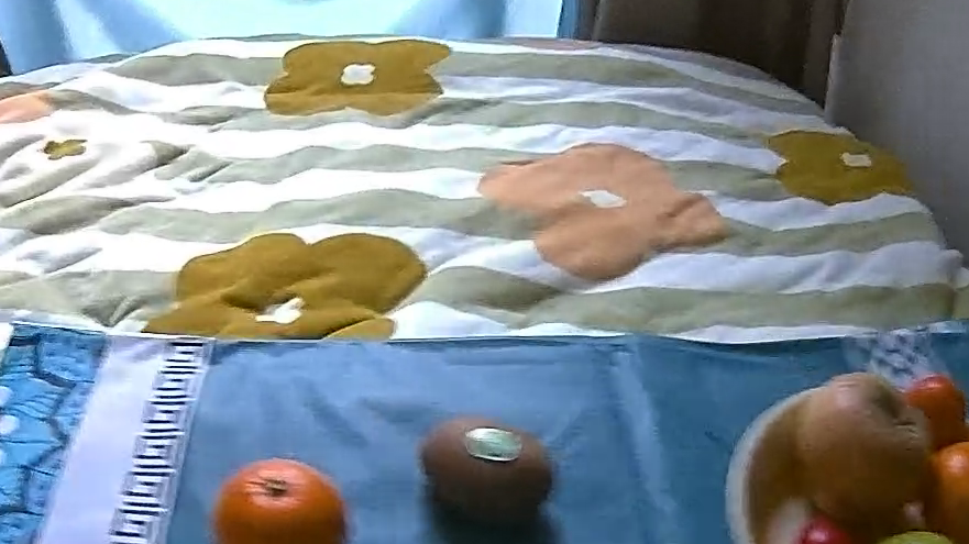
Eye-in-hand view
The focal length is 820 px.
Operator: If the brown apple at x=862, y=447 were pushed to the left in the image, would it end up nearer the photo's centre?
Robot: Yes.
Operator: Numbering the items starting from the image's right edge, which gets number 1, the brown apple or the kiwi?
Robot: The brown apple.
